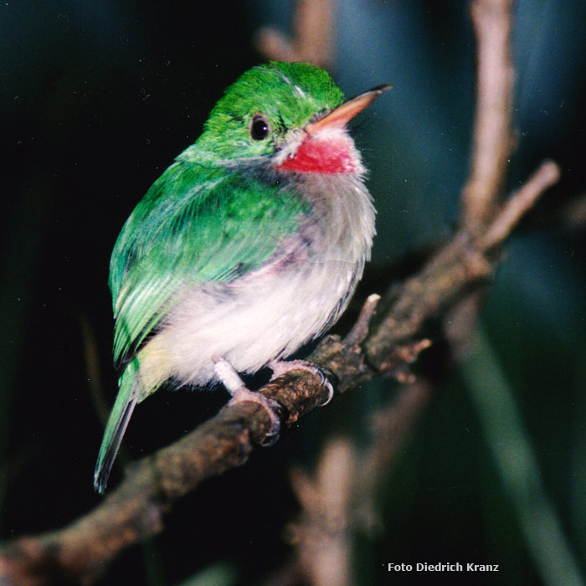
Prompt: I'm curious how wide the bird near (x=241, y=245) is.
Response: 1.7 in

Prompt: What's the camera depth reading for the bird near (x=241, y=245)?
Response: 6.6 in

